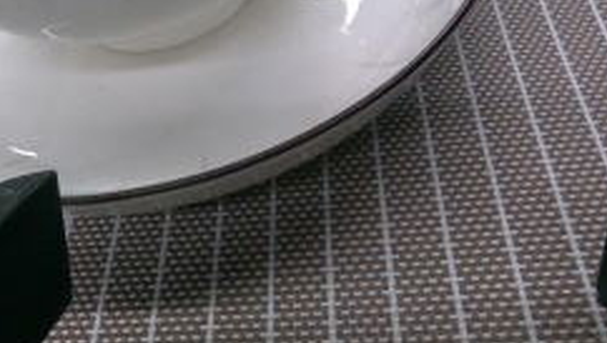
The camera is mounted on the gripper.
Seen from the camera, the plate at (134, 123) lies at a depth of 14 centimeters.
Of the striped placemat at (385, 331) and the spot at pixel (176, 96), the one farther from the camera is the spot at pixel (176, 96).
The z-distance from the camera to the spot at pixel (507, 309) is 11 centimeters.
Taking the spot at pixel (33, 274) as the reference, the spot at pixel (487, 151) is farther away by 5 centimeters.
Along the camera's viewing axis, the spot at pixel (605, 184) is 12 centimeters out.
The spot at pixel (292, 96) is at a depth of 14 centimeters.
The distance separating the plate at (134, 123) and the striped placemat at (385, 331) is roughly 8 centimeters.
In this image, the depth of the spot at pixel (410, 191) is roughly 13 centimeters.
